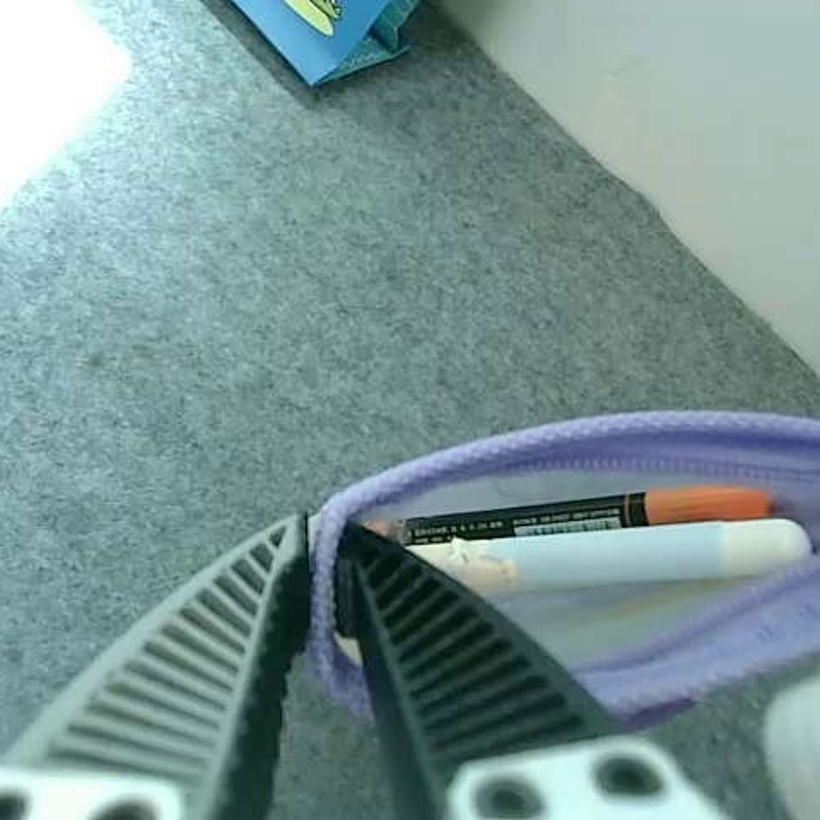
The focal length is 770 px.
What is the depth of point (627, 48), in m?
0.446
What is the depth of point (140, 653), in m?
0.098
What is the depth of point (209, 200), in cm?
37.2
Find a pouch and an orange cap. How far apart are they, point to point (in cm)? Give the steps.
Pouch: at (730, 627), depth ≈ 15.0 cm
Orange cap: at (685, 504), depth ≈ 15.9 cm
Gap in the image plane ≈ 2.3 cm
Depth gap = 15.9 - 15.0 = 0.9 cm
Straight-line distance = √(gap in the image plane² + depth gap²) = √(2.3² + 0.9²) = 2.5 cm
